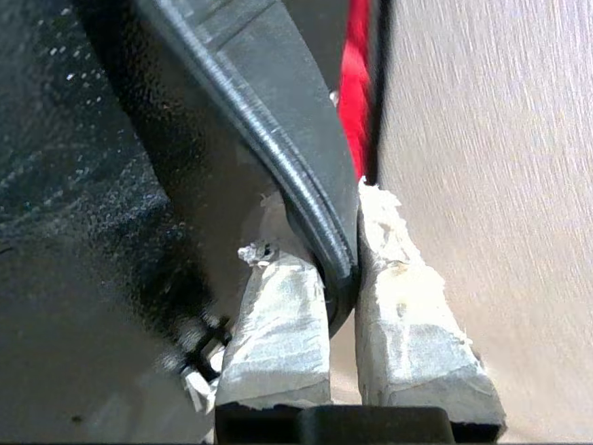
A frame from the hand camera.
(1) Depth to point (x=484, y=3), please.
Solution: 180 millimeters
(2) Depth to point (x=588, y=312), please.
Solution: 274 millimeters
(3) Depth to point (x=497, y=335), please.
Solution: 332 millimeters
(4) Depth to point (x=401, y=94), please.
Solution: 227 millimeters
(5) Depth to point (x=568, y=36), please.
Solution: 175 millimeters
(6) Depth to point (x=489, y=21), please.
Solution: 184 millimeters
